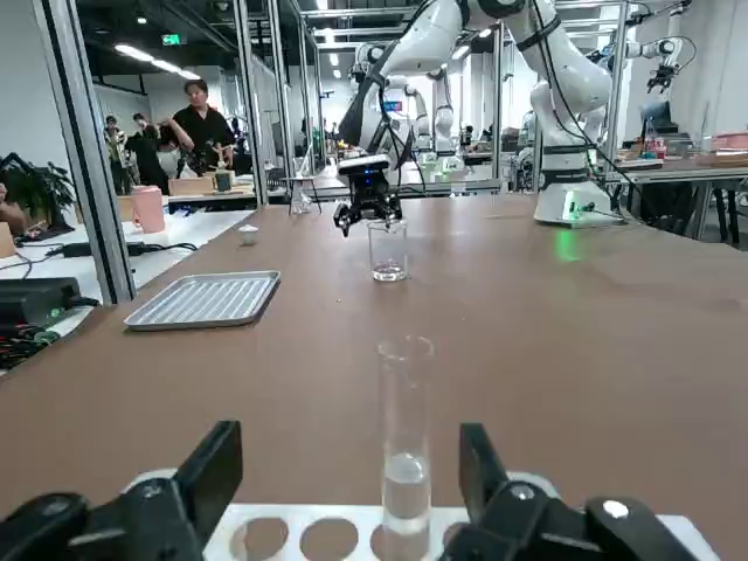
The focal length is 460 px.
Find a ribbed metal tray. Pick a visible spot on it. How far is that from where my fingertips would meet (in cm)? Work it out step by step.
Where the fingertips would meet: at (352, 434), depth ≈ 15.6 cm
Ribbed metal tray: at (229, 298), depth ≈ 76.0 cm
Forward = object depth - fingertip depth = 76.0 - 15.6 = 60.4 cm
Right of the fingertips ≈ -23.7 cm
Down from the fingertips ≈ -3.1 cm
Distance = √(forward² + right² + down²) = √(60.4² + (-23.7)² + (-3.1)²) = 65.0 cm
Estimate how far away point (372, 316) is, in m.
0.664
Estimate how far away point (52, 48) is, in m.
0.647
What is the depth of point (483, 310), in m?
0.662
